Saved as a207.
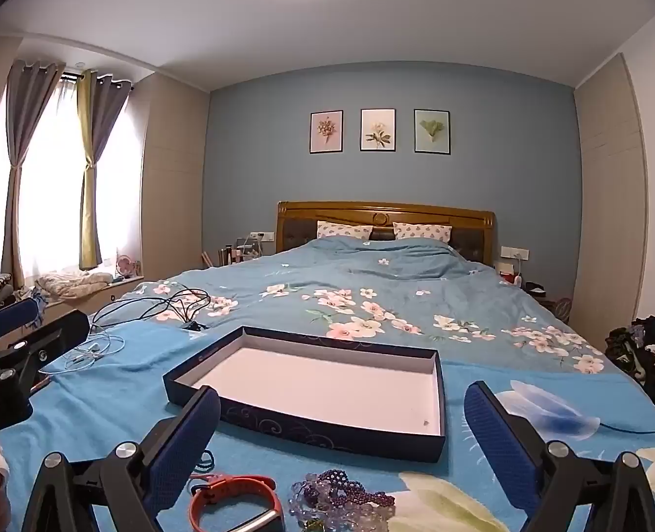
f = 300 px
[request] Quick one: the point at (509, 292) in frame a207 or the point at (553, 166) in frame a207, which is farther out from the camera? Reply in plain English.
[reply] That would be the point at (553, 166) in frame a207.
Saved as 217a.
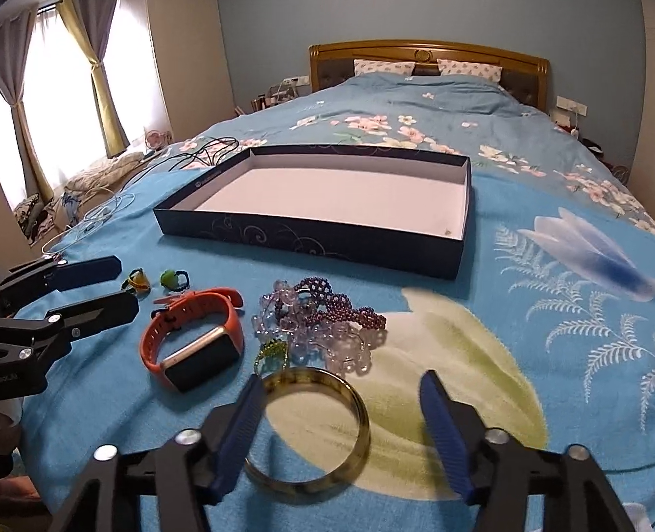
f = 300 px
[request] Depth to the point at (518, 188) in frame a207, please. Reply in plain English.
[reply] The depth is 2.05 m.
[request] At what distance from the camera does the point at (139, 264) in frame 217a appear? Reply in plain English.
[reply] Close to 0.26 m.
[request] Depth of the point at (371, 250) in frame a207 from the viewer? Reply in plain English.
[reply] It's 2.09 m away.
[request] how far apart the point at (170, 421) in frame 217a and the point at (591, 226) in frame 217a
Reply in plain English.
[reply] Roughly 0.41 m in a straight line.
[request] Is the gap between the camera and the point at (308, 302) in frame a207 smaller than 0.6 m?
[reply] No
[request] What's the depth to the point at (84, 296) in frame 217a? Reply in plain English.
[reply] The camera is 0.23 m from the point at (84, 296) in frame 217a.
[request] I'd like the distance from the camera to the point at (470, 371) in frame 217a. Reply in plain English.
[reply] It's about 0.13 m away.
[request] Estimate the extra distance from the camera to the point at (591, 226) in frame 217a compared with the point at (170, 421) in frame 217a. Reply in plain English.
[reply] The point at (591, 226) in frame 217a is 0.10 m farther back.
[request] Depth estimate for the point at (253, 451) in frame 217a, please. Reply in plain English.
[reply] The point at (253, 451) in frame 217a sits about 0.12 m away.
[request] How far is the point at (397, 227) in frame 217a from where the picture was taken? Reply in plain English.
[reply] I'd estimate 0.25 m.
